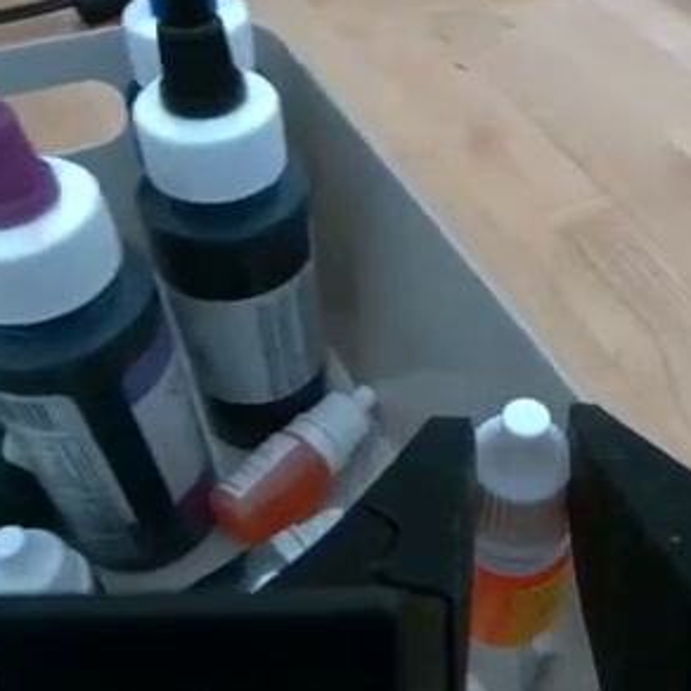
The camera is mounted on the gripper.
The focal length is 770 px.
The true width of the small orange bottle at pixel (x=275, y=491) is 0.021 m.
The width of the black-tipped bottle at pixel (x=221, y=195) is 0.033 m.
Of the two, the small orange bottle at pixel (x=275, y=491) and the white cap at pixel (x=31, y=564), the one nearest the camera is the white cap.
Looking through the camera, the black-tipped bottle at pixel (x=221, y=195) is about 0.145 m away.
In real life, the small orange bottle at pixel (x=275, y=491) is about 0.044 m long.
